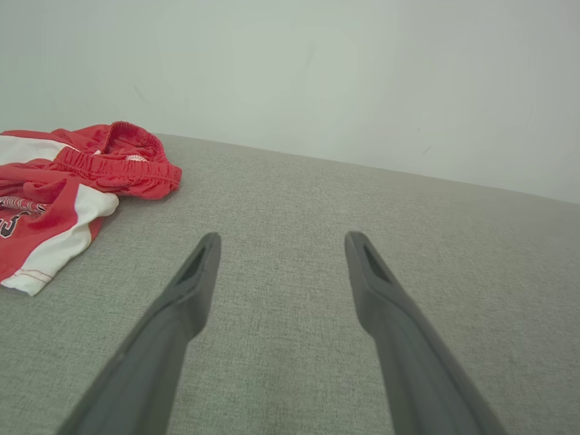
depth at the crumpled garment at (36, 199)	9.4 inches
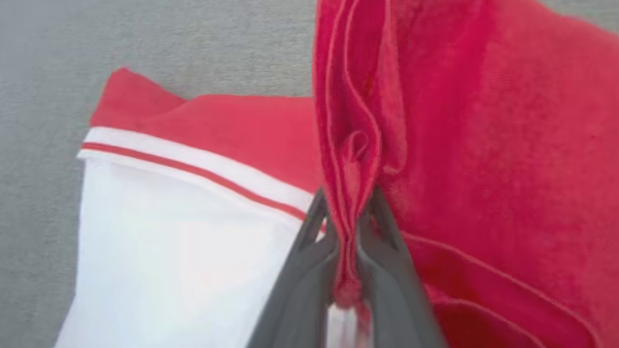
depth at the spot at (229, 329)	6.3 inches
